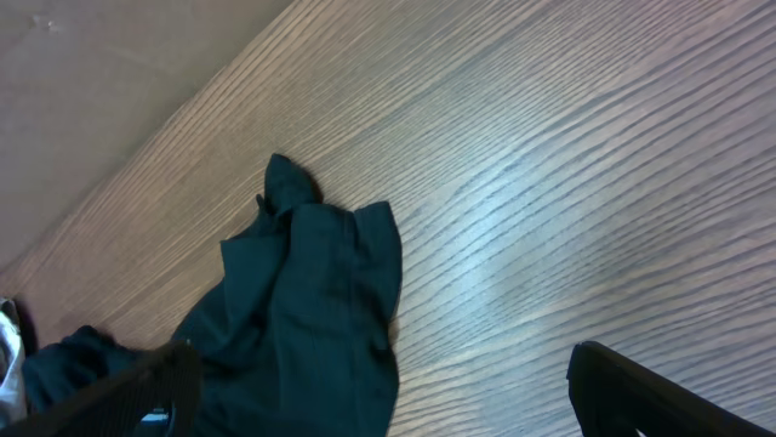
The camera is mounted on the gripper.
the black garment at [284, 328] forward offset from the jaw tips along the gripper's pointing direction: 21.9 centimetres.
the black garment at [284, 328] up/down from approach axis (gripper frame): Down by 17.6 centimetres.
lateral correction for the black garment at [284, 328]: Left by 9.5 centimetres.
